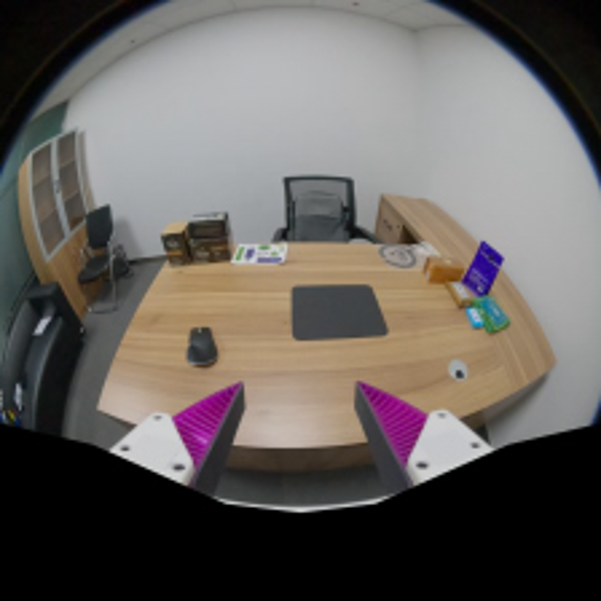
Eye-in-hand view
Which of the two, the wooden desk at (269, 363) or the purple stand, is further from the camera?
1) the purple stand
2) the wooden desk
1
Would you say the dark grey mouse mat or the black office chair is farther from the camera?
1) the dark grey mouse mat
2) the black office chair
2
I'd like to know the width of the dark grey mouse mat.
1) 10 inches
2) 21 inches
1
